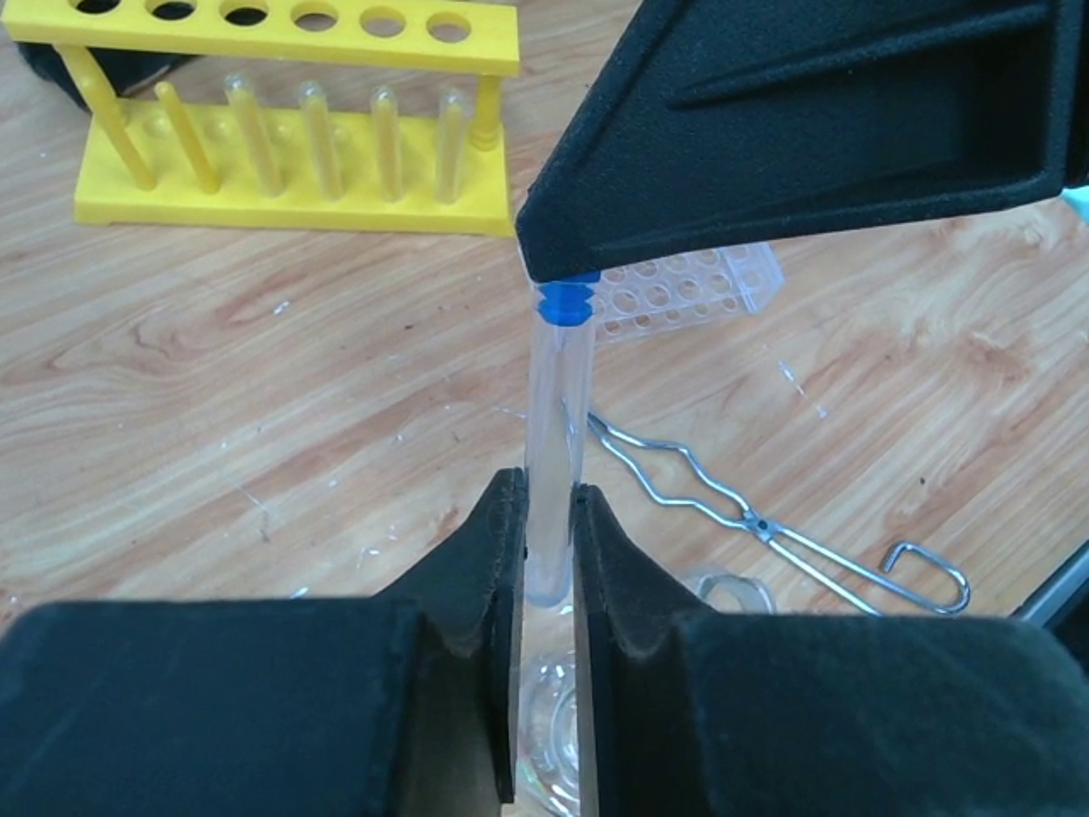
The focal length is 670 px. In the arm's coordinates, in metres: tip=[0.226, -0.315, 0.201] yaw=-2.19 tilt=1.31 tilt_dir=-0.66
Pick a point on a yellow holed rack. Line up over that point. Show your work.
Yellow holed rack: pixel (240, 162)
Going straight down, the gripper lands at: (551, 497)
Gap right in the image ≈ -0.159 m
Gap up in the image ≈ 0.234 m
Image right, in the arm's axes = (cos(yaw), sin(yaw)) = (cos(-2.19), sin(-2.19)) = (-0.580, -0.814)
Image up, in the arm's axes = (-sin(yaw), cos(yaw)) = (0.814, -0.580)
Move = gap right * image right + gap up * image up = -0.159 * (-0.580, -0.814) + 0.234 * (0.814, -0.580) = (0.283, -0.006) m
Target = tip + move = (0.226, -0.315) + (0.283, -0.006) = (0.509, -0.321) m
Distance to move = sqrt(0.283^2 + (-0.006)^2) = 0.283 m
Lined up already (within 0.02 m)? 0.283 >= 0.02, so no
